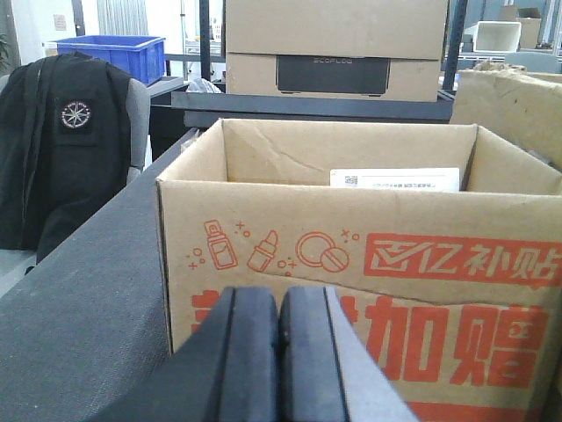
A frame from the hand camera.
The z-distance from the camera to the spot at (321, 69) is 0.92 m.
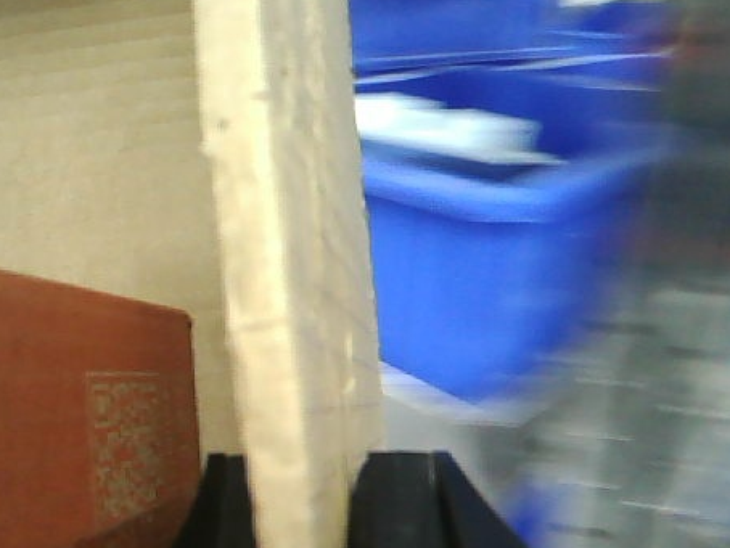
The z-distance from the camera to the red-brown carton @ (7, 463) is 0.12 m.
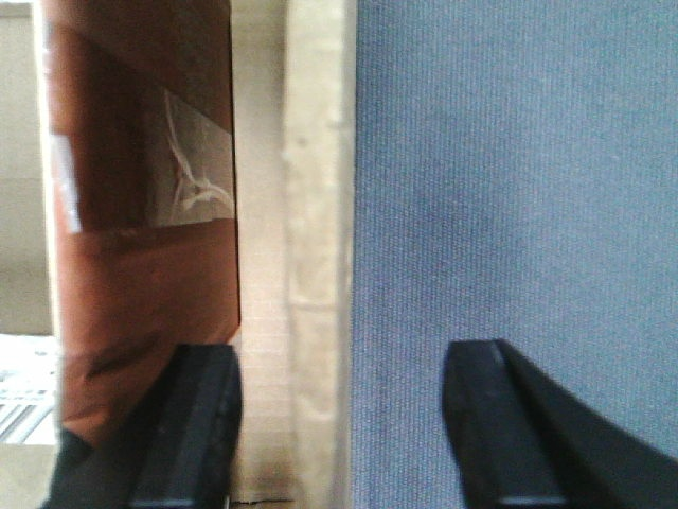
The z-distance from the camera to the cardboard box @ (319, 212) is 0.06 m.
